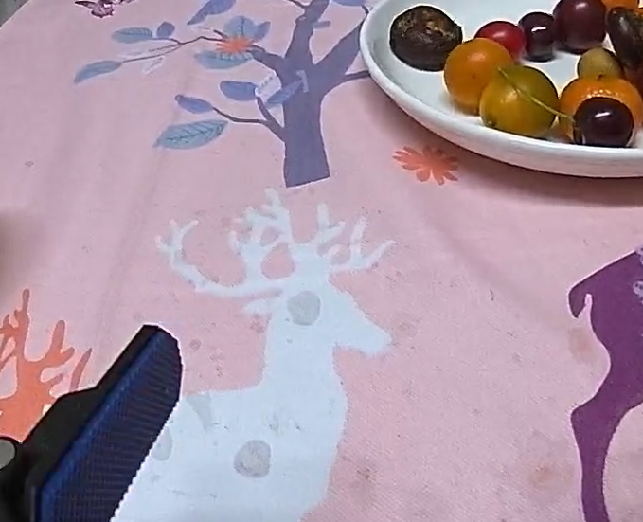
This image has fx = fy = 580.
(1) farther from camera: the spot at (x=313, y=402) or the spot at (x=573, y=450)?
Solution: The spot at (x=313, y=402)
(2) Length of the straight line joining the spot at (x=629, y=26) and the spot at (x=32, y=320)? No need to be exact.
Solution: About 33 cm
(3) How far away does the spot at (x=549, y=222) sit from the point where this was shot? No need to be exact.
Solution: About 24 cm
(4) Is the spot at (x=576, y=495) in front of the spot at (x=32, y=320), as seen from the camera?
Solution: Yes
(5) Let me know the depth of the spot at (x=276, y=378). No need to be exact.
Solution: About 21 cm
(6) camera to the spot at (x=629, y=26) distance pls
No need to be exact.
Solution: About 26 cm
